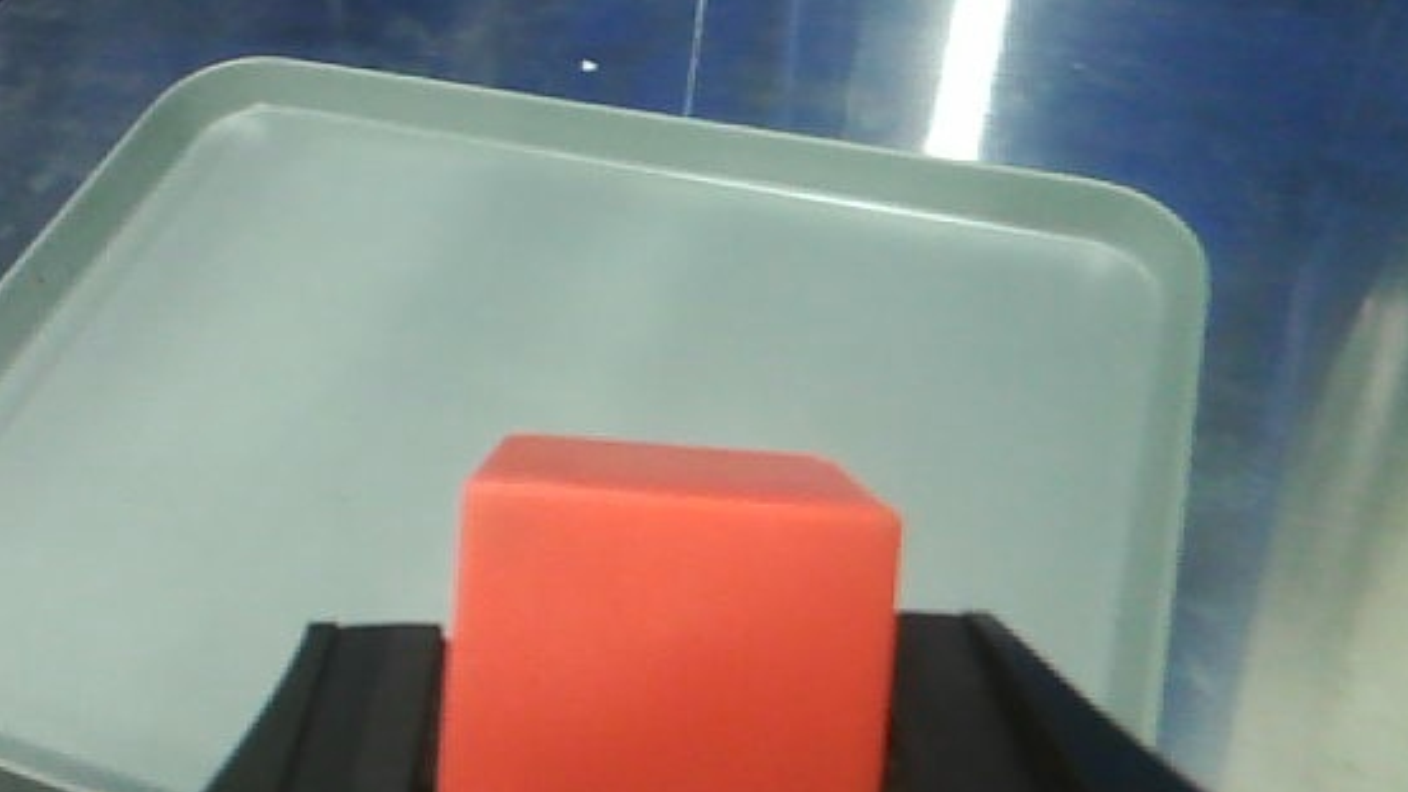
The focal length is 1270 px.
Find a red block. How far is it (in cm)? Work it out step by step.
Pixel: (670, 673)
Edges: (443, 673), (890, 704)
Apparent size = sqrt((890 - 443)^2 + (704 - 673)^2) = 448 px
Actual size: about 3.3 cm
Distance from the camera = focal length * actual size / apparent size = 1270 * 3.3 / 448 = 9.4 cm
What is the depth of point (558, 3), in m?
0.456
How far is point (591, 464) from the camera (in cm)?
10.3
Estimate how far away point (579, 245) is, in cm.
37.7
